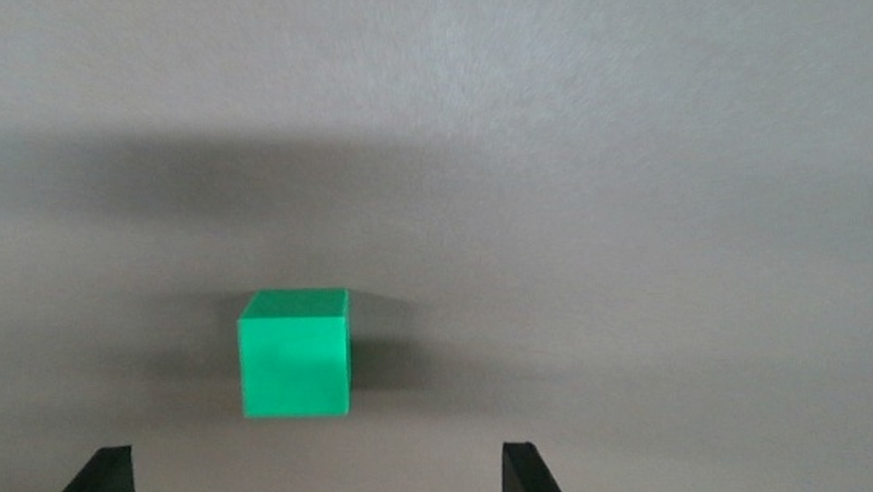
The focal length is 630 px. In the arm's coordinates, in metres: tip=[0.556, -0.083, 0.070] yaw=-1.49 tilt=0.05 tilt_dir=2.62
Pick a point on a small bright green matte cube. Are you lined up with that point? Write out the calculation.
Small bright green matte cube: at (293, 330)
Where the gripper would land: (328, 391)
Offset right in the image ~ -0.011 m
Offset up in the image ~ 0.020 m
Image right, in the arm's axes = (cos(yaw), sin(yaw)) = (cos(-1.49), sin(-1.49)) = (0.081, -0.997)
Image up, in the arm's axes = (-sin(yaw), cos(yaw)) = (0.997, 0.081)
Move = offset right * image right + offset up * image up = -0.011 * (0.081, -0.997) + 0.020 * (0.997, 0.081) = (0.019, 0.013) m
Target = tip + move = (0.556, -0.083) + (0.019, 0.013) = (0.575, -0.070) m
Distance to move = sqrt(0.019**2 + 0.013**2) = 0.023 m
Lined up (within 0.02 m)? 0.023 >= 0.02, so no
